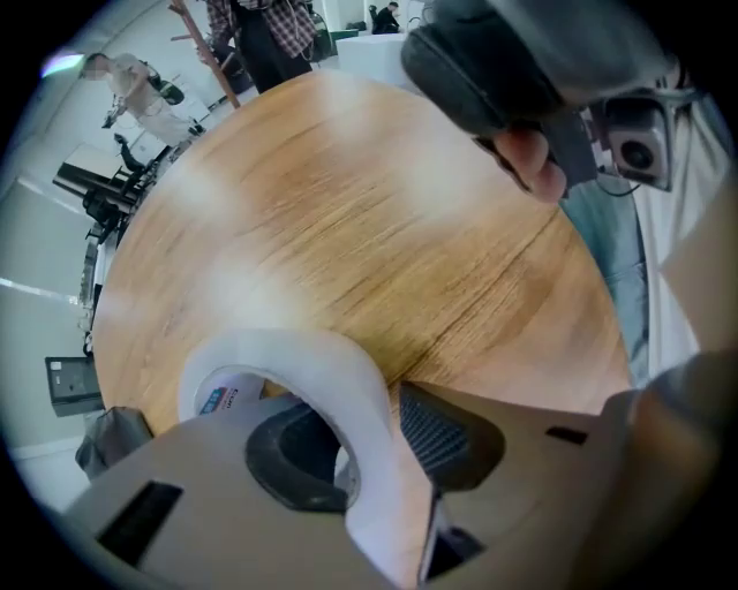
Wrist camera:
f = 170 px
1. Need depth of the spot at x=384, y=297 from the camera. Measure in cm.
about 12.1 centimeters
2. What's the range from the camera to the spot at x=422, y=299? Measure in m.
about 0.120 meters
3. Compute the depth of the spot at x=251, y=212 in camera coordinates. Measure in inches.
about 5.2 inches
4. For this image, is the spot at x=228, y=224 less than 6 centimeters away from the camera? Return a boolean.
false
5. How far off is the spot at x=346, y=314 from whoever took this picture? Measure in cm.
about 12.0 centimeters
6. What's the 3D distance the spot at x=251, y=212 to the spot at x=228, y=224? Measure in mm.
about 28 millimeters
